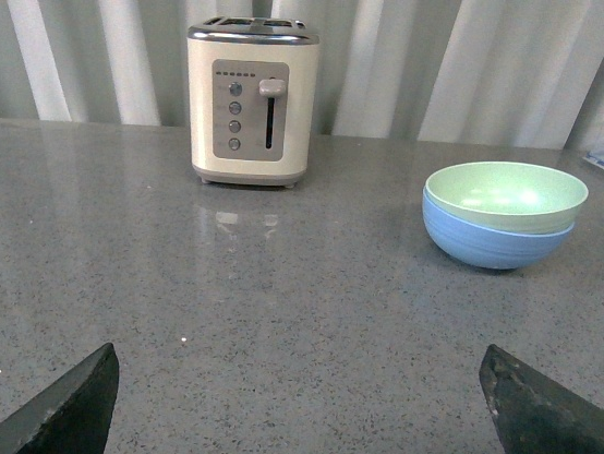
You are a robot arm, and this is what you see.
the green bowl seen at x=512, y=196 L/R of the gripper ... right
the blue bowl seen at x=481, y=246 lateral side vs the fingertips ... right
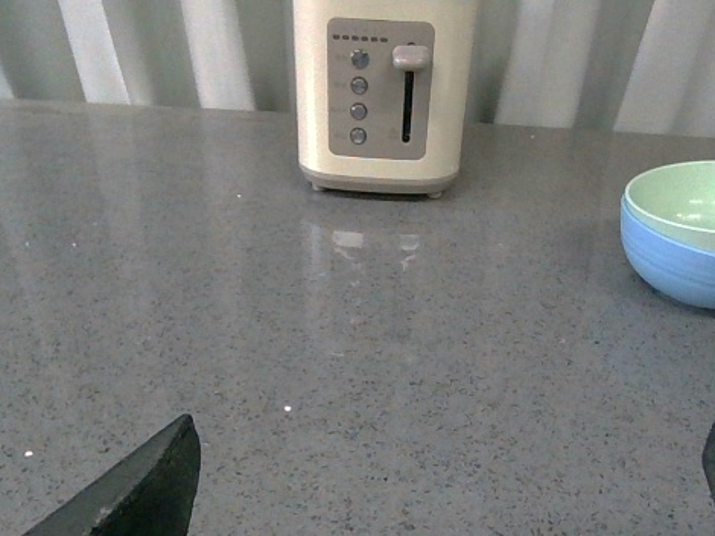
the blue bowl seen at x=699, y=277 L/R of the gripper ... right
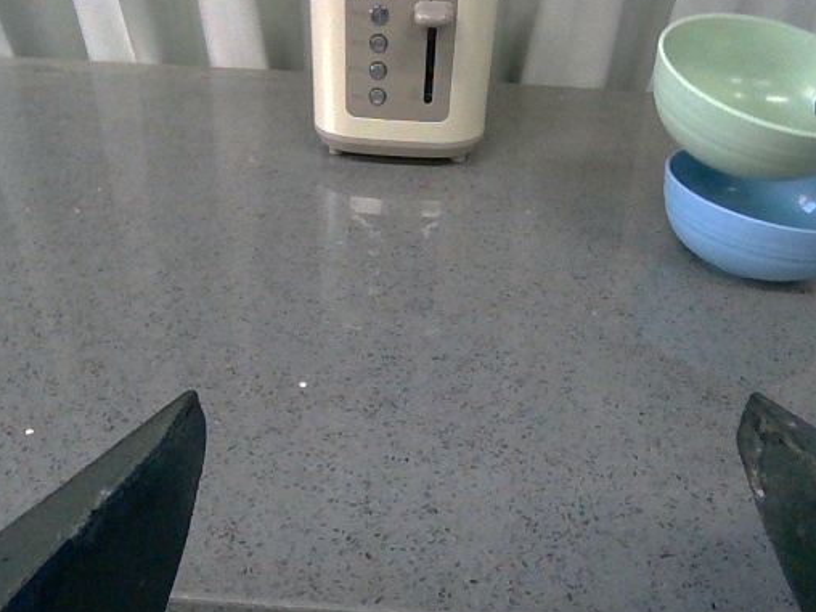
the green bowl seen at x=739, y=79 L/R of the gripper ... right
